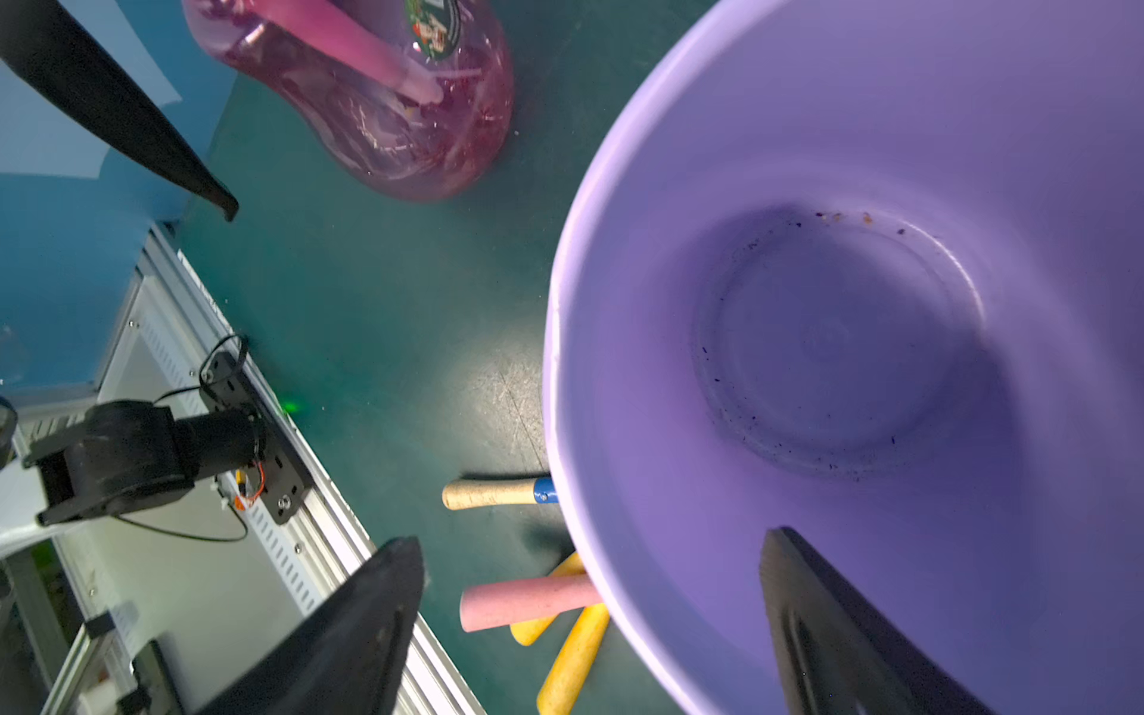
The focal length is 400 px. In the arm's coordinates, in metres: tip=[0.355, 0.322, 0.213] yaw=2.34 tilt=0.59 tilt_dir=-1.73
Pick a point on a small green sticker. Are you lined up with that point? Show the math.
Small green sticker: pixel (431, 33)
Going straight down, the gripper lands at: (620, 525)
Offset right in the picture ≈ -0.121 m
Offset up in the picture ≈ 0.202 m
Picture right, in the arm's axes = (cos(yaw), sin(yaw)) = (cos(2.34), sin(2.34)) = (-0.696, 0.718)
Picture up, in the arm's axes = (-sin(yaw), cos(yaw)) = (-0.718, -0.696)
Move = offset right × picture right + offset up × picture up = -0.121 × (-0.696, 0.718) + 0.202 × (-0.718, -0.696) = (-0.061, -0.227) m
Goal = tip + move = (0.355, 0.322) + (-0.061, -0.227) = (0.294, 0.095) m
Distance to move = √((-0.061)² + (-0.227)²) = 0.235 m
Lined up (within 0.02 m)? 0.235 ≥ 0.02, so no
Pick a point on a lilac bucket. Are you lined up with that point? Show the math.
Lilac bucket: pixel (843, 351)
Going straight down, the gripper lands at: (620, 525)
Offset right in the picture ≈ 0.092 m
Offset up in the picture ≈ 0.045 m
Picture right, in the arm's axes = (cos(yaw), sin(yaw)) = (cos(2.34), sin(2.34)) = (-0.696, 0.718)
Picture up, in the arm's axes = (-sin(yaw), cos(yaw)) = (-0.718, -0.696)
Move = offset right × picture right + offset up × picture up = 0.092 × (-0.696, 0.718) + 0.045 × (-0.718, -0.696) = (-0.096, 0.035) m
Goal = tip + move = (0.355, 0.322) + (-0.096, 0.035) = (0.259, 0.357) m
Distance to move = √((-0.096)² + 0.035²) = 0.102 m
Lined up (within 0.02 m)? 0.102 ≥ 0.02, so no
